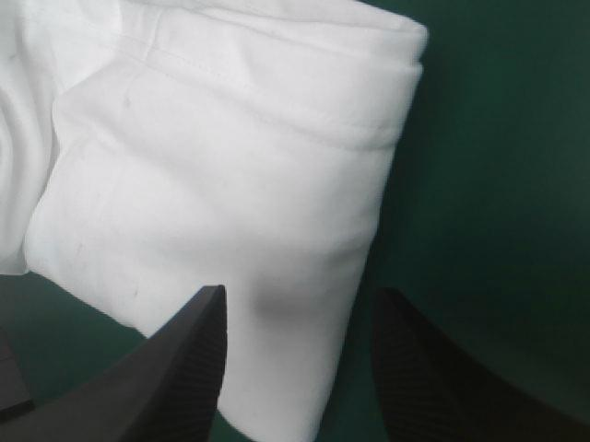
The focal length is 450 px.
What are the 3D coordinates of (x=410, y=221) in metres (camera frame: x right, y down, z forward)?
(0.038, 0.007, 0.150)

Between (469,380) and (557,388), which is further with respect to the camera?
(557,388)

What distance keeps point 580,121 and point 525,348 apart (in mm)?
63

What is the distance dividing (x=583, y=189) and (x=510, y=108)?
0.092ft

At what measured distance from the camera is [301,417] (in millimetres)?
163

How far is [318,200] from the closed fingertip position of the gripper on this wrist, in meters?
0.036

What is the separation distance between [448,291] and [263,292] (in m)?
0.060

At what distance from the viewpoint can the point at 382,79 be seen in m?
0.122

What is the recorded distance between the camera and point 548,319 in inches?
4.85

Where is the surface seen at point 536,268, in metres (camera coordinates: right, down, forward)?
(0.066, 0.019, 0.124)

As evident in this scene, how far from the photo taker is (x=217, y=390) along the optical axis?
11.1 cm

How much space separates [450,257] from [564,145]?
0.045 m

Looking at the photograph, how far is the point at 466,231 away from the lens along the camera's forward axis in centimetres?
13.7

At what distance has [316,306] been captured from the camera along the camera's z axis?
5.90 inches

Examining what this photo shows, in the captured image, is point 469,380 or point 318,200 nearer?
point 469,380

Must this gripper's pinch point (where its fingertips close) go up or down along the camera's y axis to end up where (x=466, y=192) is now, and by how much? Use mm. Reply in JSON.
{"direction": "up", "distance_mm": 34}

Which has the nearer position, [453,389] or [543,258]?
[453,389]

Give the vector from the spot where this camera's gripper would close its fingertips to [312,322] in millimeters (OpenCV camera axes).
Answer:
(5, 9, 30)

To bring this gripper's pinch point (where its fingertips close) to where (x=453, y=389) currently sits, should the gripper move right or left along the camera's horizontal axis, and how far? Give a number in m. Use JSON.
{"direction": "right", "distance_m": 0.024}

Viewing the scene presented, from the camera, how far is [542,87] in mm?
119

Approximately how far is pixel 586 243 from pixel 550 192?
0.049ft

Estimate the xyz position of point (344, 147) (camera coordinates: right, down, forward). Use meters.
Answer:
(0.014, -0.015, 0.130)

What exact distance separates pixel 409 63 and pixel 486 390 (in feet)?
0.272

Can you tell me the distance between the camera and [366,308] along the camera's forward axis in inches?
6.56

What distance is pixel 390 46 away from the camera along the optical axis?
12.0 centimetres
